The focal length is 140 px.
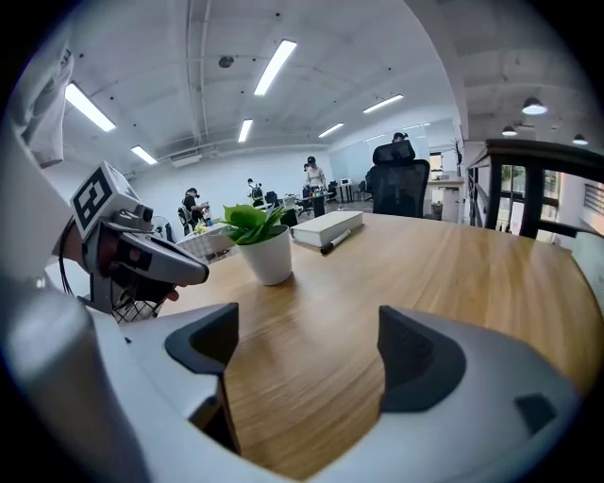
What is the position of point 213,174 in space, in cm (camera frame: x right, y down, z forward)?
(-331.4, -224.9, 428.5)

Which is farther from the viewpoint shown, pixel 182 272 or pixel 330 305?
pixel 330 305

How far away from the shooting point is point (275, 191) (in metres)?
5.507

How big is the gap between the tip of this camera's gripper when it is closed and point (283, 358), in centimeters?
8.9

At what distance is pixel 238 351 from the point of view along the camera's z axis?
0.144 meters

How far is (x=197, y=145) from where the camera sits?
3.359 metres

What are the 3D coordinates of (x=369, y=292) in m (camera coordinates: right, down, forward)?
(0.095, 0.083, 0.199)

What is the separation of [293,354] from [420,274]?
0.226 meters

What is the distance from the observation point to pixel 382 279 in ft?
0.710

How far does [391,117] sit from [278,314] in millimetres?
5923

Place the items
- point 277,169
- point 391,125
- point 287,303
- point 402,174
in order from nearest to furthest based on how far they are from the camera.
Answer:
1. point 287,303
2. point 402,174
3. point 391,125
4. point 277,169

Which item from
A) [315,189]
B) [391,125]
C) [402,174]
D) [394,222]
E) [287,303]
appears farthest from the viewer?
[391,125]

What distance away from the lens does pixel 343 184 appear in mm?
5663

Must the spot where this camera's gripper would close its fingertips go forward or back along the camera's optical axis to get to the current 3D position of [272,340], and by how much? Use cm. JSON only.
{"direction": "forward", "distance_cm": 5.0}

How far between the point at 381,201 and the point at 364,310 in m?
1.202

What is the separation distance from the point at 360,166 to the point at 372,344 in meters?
6.037

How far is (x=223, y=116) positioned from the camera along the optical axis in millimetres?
2930

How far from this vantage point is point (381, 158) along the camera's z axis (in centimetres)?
101.7

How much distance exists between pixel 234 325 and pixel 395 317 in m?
0.093

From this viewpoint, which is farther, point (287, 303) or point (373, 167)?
point (373, 167)

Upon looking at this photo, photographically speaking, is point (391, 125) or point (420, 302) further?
point (391, 125)

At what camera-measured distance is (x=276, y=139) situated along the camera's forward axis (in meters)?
4.836

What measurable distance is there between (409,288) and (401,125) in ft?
18.480

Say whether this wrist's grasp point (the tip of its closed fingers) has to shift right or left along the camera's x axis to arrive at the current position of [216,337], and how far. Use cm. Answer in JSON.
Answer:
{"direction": "left", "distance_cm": 3.9}

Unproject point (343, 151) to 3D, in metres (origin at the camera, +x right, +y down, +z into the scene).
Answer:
(1.486, -3.588, 5.254)

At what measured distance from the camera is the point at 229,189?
466.4 centimetres

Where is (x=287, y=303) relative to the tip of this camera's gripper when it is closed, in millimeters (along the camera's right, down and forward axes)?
(-25, 53, 111)
